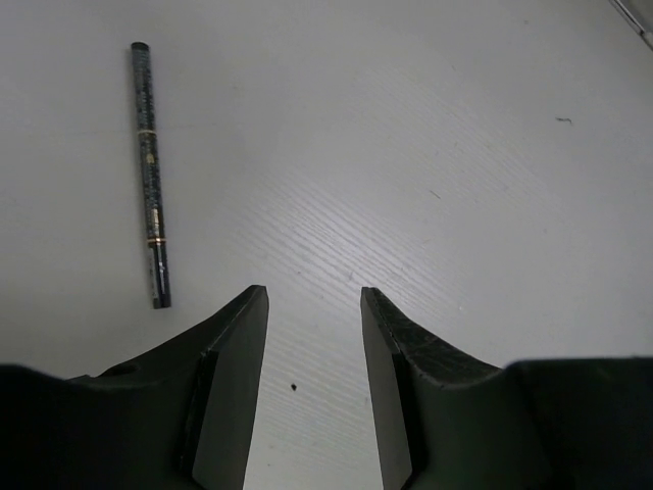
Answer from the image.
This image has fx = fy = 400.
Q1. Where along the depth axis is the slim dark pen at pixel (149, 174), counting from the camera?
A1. It's roughly 21.0cm from the lens.

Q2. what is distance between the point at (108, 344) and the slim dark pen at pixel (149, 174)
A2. Roughly 9.1cm.

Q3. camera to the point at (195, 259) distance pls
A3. About 22.1cm.

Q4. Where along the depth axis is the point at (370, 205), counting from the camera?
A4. I'd estimate 26.4cm.

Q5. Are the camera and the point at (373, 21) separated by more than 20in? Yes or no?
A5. no

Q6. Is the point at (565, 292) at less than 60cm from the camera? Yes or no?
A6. yes

